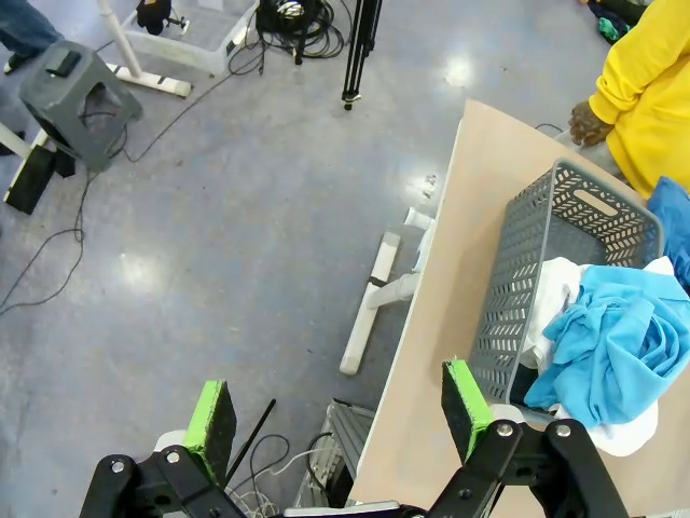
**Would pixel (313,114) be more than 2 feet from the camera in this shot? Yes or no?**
Yes.

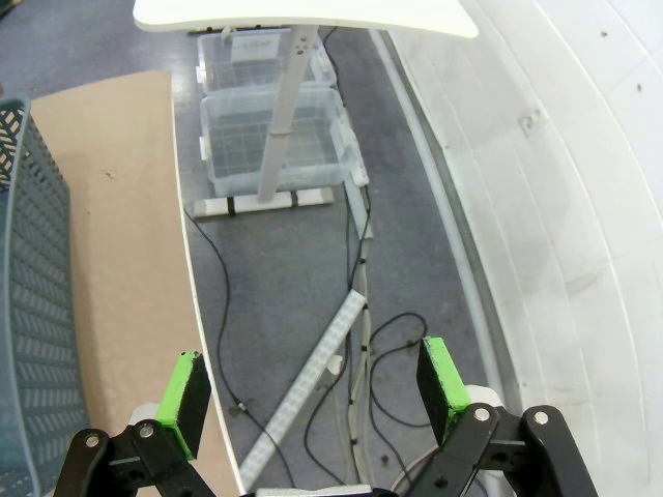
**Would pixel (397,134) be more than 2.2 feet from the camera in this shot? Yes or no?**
Yes.

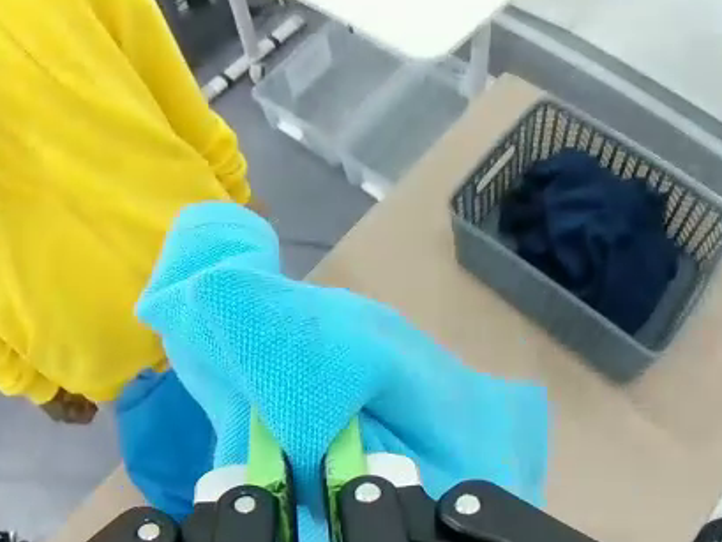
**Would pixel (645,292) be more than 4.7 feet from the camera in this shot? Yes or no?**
No.

